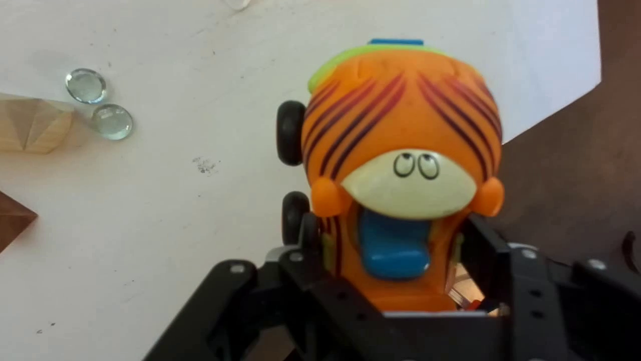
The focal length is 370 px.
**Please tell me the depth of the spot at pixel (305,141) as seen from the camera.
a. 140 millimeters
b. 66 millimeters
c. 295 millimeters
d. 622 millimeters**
a.

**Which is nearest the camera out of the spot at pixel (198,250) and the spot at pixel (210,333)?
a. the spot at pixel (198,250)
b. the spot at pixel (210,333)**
b.

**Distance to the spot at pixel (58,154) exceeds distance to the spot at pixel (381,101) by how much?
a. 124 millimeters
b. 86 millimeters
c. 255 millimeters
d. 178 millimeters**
b.

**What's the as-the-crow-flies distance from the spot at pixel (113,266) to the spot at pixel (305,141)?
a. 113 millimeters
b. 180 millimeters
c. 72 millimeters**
b.

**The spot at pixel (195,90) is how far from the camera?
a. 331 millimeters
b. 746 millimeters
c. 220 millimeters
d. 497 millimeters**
c.

